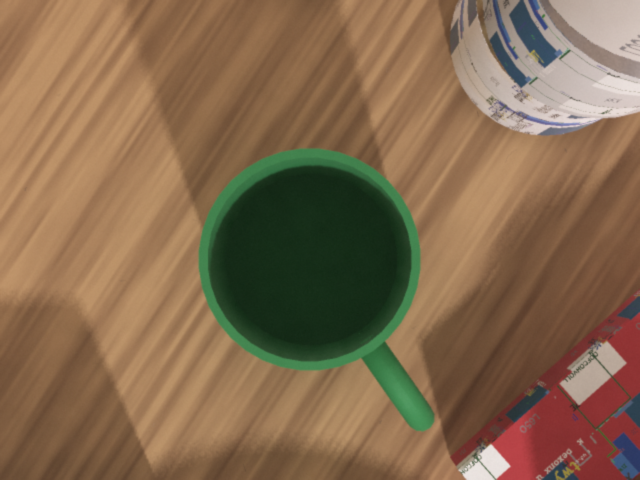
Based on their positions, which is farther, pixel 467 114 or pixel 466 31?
pixel 467 114

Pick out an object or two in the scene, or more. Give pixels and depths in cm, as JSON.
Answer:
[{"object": "mug", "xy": [315, 267], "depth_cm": 60.5}]

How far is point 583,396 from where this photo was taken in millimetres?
570

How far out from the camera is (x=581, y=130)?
610mm

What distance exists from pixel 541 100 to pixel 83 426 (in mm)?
231

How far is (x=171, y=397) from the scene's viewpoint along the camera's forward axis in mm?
608

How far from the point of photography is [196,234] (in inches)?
23.98

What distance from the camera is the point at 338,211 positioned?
0.605 metres

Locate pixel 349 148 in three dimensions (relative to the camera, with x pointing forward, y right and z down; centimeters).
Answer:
(61.0, 1.2, -3.6)

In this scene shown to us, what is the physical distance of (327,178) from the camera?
23.83 inches

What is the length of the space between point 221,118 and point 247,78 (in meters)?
0.019

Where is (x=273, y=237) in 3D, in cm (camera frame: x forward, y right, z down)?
(60.5, -1.8, -0.1)

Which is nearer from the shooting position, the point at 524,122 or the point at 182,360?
the point at 524,122

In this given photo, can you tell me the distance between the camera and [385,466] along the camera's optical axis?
0.608 m

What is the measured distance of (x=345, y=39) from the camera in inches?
24.02

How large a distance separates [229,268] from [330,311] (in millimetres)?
42

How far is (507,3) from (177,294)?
21.9cm
